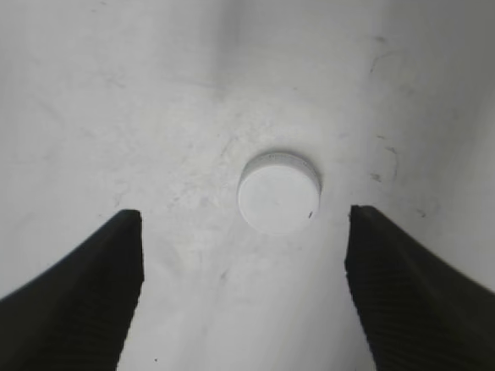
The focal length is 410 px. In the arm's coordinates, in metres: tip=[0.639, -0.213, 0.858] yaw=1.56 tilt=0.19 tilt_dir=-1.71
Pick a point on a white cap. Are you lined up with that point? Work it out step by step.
White cap: pixel (278, 193)
Going straight down, the gripper lands at: (273, 142)
Error right in the picture ≈ 0.003 m
Error up in the picture ≈ -0.023 m
Picture right, in the arm's axes = (cos(yaw), sin(yaw)) = (cos(1.56), sin(1.56)) = (0.011, 1.000)
Picture up, in the arm's axes = (-sin(yaw), cos(yaw)) = (-1.000, 0.011)
Move = error right * picture right + error up * picture up = 0.003 * (0.011, 1.000) + (-0.023) * (-1.000, 0.011) = (0.023, 0.003) m
New position = tip + move = (0.639, -0.213) + (0.023, 0.003) = (0.662, -0.210) m
Length of the move = sqrt(0.023^2 + 0.003^2) = 0.023 m
Lined up (within 0.02 m)? 0.023 >= 0.02, so no
